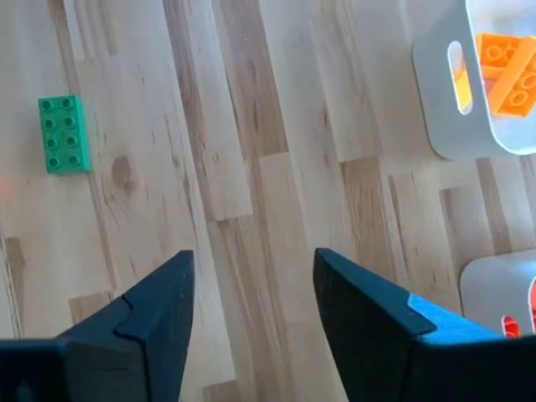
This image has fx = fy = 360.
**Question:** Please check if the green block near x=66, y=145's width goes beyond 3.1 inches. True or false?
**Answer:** False.

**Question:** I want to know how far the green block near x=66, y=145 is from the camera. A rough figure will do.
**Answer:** 12 inches.

